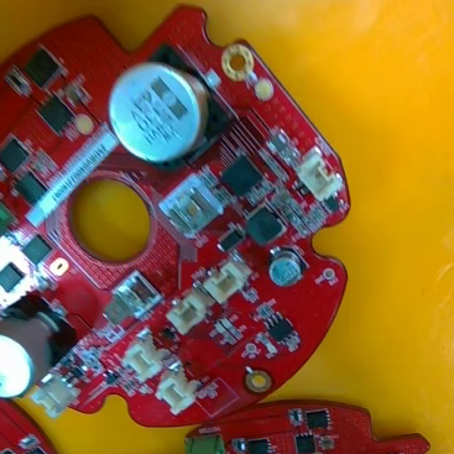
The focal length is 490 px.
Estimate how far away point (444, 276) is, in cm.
12.0
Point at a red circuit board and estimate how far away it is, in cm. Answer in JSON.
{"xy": [235, 339], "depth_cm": 11.2}
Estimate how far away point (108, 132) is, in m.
0.10
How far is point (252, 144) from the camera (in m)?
0.10
